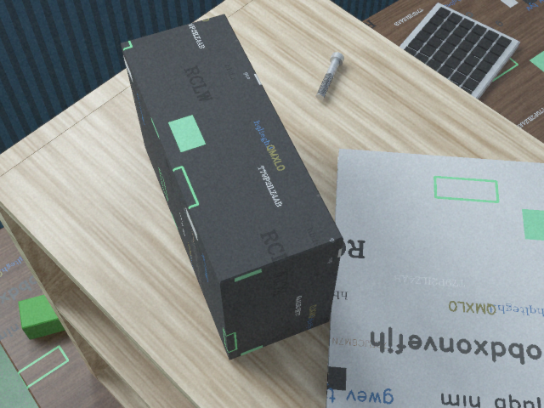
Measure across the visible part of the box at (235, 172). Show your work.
True size: about 18.1 cm
Edges: (178, 27), (299, 332)
Size in the image = sqrt((299 - 178)^2 + (332 - 27)^2) = 328 px
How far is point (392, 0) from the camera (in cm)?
174.2
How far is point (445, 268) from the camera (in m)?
0.430
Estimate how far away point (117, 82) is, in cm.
51.6
